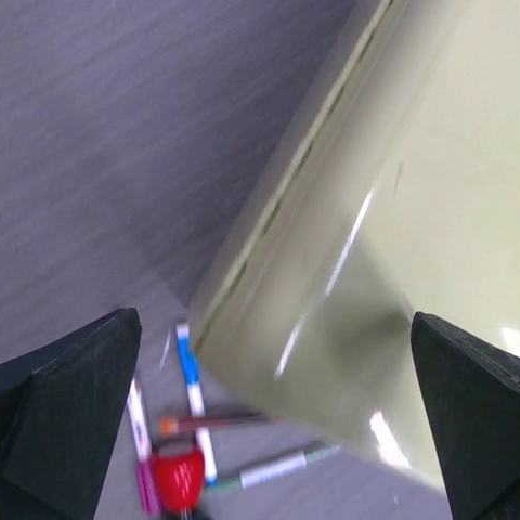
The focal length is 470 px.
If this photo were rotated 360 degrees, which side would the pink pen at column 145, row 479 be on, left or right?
left

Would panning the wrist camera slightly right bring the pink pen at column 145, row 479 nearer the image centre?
no

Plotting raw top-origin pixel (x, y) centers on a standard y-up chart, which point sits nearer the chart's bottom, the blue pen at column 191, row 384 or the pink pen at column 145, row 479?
the blue pen

